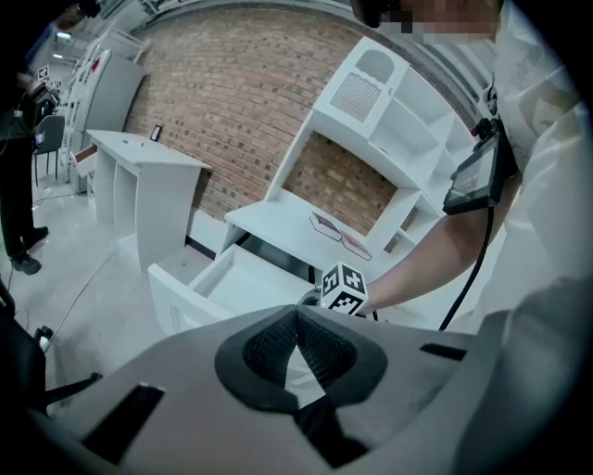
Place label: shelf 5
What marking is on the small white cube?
It has black-and-white square marker patterns on its faces.
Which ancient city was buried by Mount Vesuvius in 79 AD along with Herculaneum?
Pompeii was buried by the eruption.
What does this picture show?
A wide-angle view past gripper jaws shows white furniture with an open drawer against a brick-patterned wall, with people nearby.
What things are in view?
White desk, shelves, open drawer, brick-patterned wall, gripper, people, cable
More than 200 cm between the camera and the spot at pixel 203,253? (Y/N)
N
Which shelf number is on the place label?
Shelf 5
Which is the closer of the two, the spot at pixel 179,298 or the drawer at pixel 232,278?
The nearer one is the spot at pixel 179,298.
